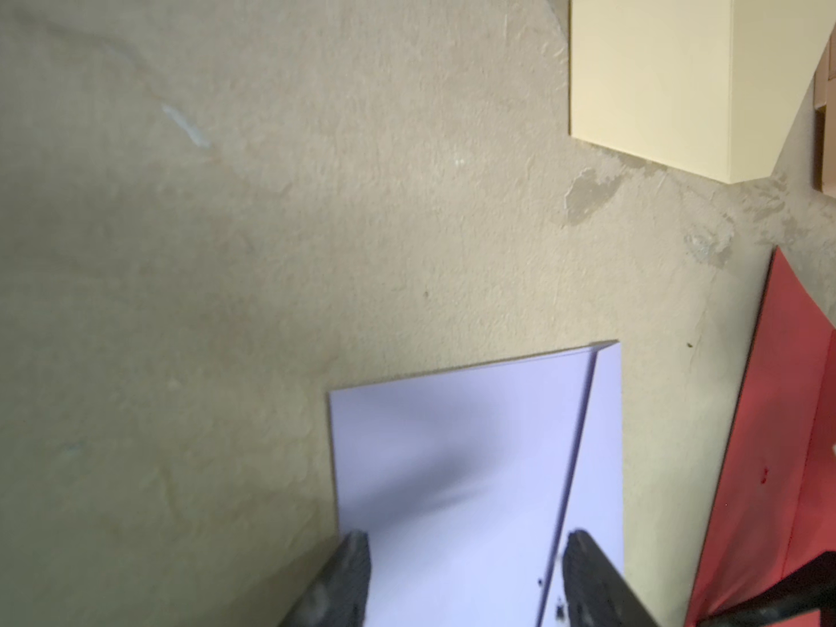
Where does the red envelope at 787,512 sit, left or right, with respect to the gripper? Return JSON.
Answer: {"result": "right"}
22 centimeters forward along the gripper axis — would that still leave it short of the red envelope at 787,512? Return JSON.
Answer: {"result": false}
